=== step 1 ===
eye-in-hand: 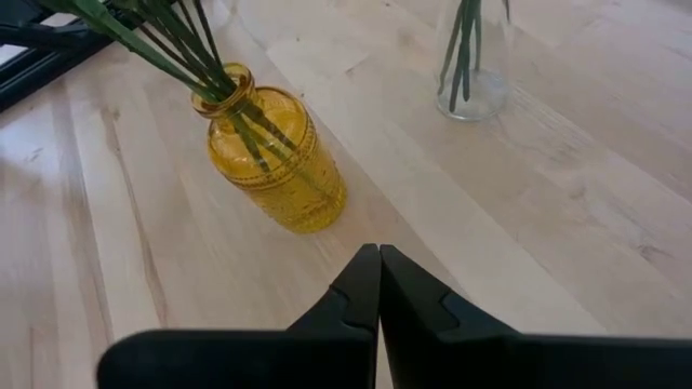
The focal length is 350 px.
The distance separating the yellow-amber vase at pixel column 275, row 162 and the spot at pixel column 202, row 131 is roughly 19.5 cm.
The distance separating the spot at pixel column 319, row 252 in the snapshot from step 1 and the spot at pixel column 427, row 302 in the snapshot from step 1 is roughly 19.6 cm.
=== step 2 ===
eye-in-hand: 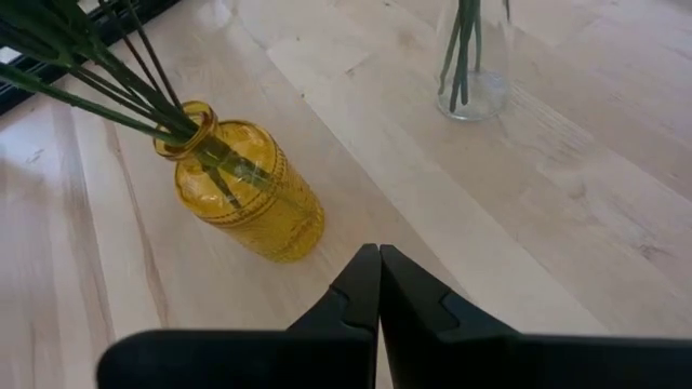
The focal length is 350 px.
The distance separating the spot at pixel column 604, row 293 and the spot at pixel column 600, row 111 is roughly 13.3 cm.
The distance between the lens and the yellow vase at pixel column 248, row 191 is 19.1 cm.
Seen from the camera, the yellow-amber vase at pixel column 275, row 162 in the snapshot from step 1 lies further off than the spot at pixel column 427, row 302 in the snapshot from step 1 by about 12.7 cm.
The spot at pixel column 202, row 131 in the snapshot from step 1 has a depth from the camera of 35.3 cm.
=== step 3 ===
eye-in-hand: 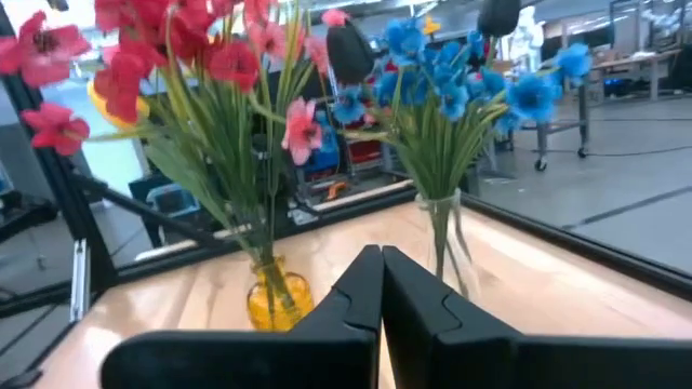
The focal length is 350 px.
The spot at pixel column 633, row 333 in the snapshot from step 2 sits 19.0 cm from the camera.
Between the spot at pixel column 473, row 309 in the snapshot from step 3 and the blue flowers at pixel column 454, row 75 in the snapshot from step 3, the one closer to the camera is the spot at pixel column 473, row 309 in the snapshot from step 3.
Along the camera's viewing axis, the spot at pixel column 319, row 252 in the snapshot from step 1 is 26.0 cm out.
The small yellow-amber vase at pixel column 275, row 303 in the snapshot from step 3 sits 32.2 cm from the camera.
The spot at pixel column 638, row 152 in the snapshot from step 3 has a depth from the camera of 346.0 cm.
